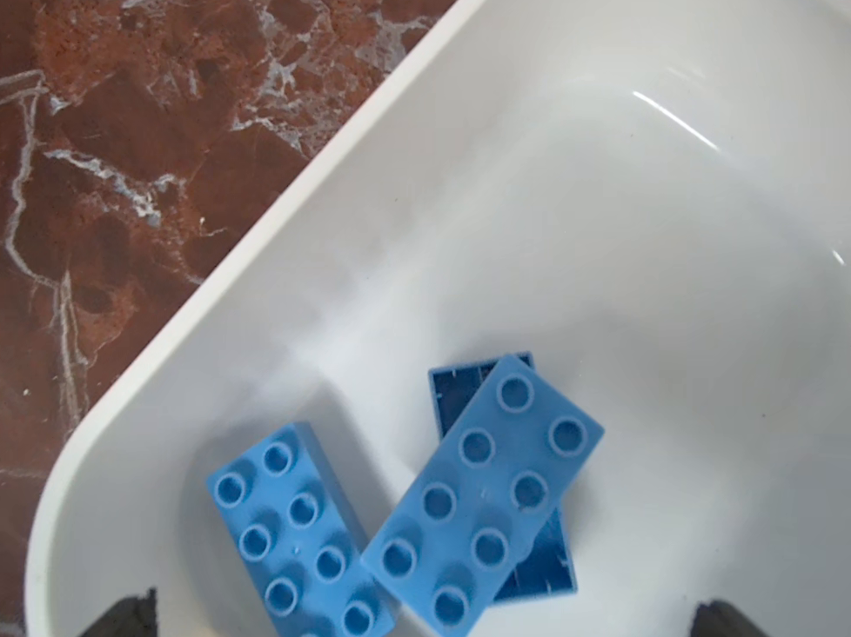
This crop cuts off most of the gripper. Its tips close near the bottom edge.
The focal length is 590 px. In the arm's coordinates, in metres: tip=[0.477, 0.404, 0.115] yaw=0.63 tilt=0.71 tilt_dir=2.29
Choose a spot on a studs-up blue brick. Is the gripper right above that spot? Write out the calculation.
Studs-up blue brick: at (276, 492)
Spot straight below the gripper: (434, 564)
Error right in the image: about -0.048 m
Error up in the image: about 0.014 m
Image right, in the arm's axes = (cos(yaw), sin(yaw)) = (cos(0.63), sin(0.63)) = (0.808, 0.589)
Image up, in the arm's axes = (-sin(yaw), cos(yaw)) = (-0.589, 0.808)
Move = error right * image right + error up * image up = -0.048 * (0.808, 0.589) + 0.014 * (-0.589, 0.808) = (-0.047, -0.017) m
Goal = tip + move = (0.477, 0.404) + (-0.047, -0.017) = (0.430, 0.387) m
Length of the move = sqrt((-0.047)^2 + (-0.017)^2) = 0.050 m
Lined up (within 0.02 m)? 0.050 >= 0.02, so no
